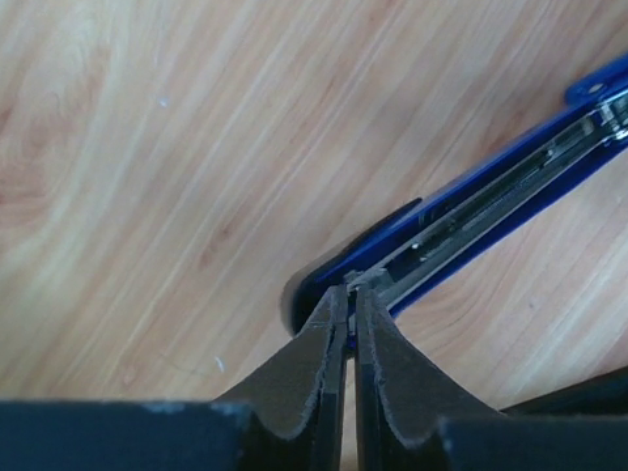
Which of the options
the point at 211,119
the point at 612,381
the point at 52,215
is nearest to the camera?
the point at 612,381

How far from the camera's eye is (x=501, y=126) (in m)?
0.236

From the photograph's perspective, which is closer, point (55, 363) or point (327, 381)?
point (327, 381)

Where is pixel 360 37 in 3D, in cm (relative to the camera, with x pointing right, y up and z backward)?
(2.0, 8.6, -24.4)

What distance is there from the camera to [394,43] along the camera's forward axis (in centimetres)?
24.1

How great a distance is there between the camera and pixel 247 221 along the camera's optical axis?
26.4 cm

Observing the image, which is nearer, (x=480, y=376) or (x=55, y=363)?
(x=480, y=376)

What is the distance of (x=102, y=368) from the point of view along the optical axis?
289mm

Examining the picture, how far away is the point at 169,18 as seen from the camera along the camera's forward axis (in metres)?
0.261

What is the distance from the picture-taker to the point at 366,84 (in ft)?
0.806

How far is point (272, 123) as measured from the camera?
25.7 cm

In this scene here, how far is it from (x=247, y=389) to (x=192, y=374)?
0.208m

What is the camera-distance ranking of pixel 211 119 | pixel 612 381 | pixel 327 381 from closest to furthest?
pixel 327 381, pixel 612 381, pixel 211 119

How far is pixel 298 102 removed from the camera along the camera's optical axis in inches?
9.96

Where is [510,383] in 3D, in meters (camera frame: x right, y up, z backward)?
(0.088, -0.066, -0.247)

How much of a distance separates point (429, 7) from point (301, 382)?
0.654 feet

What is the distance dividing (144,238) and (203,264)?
3.2 cm

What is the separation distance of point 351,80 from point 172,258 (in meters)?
0.118

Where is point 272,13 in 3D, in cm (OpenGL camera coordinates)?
(-1.8, 9.8, -25.1)

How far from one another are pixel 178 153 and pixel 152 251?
4.9 cm

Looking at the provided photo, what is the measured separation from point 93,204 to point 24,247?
0.146ft

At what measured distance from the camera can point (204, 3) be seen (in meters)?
0.257

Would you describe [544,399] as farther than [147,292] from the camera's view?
No
